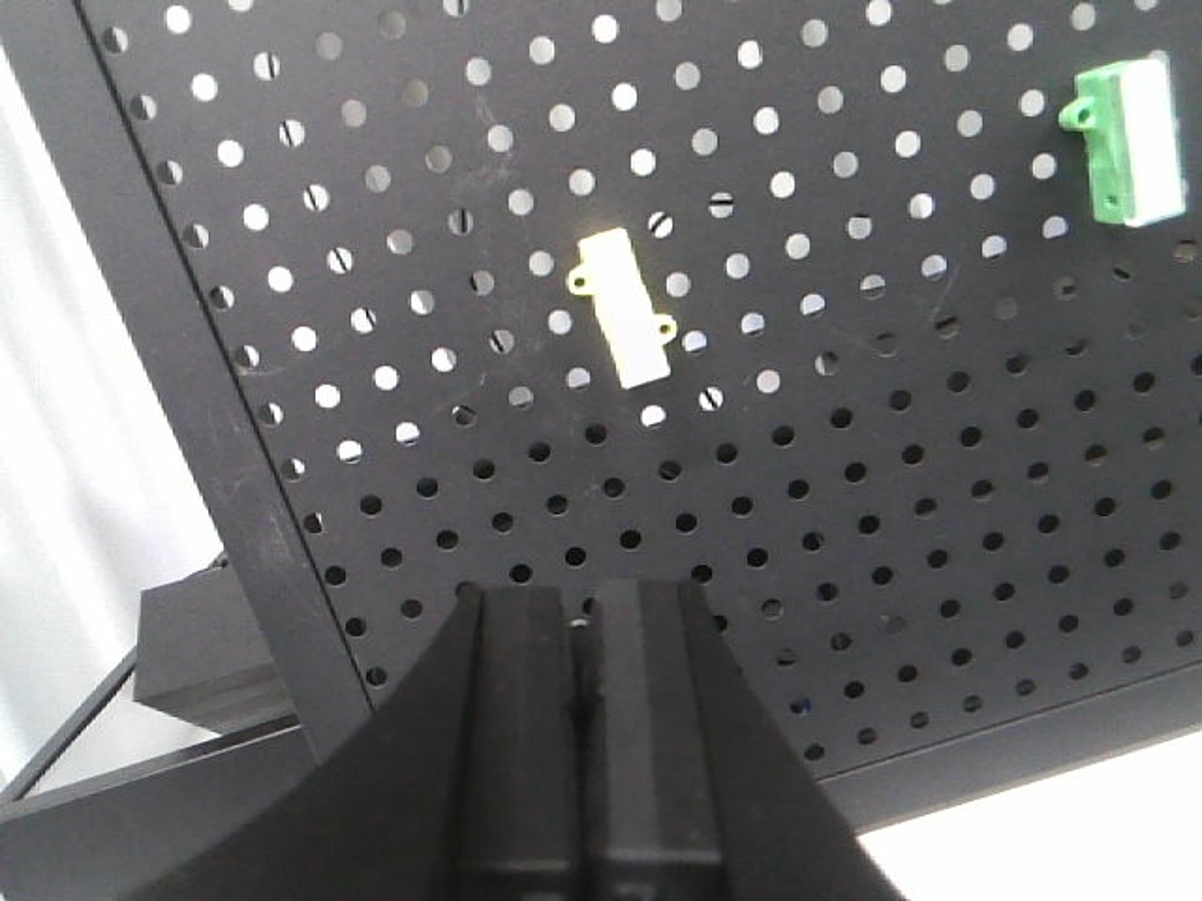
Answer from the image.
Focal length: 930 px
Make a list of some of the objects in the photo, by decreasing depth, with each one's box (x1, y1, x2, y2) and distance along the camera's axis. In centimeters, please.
1. black perforated metal panel: [83, 0, 1202, 775], 23.1 cm
2. green plastic part: [1059, 62, 1136, 225], 21.9 cm
3. yellow plastic part: [567, 227, 678, 390], 21.8 cm

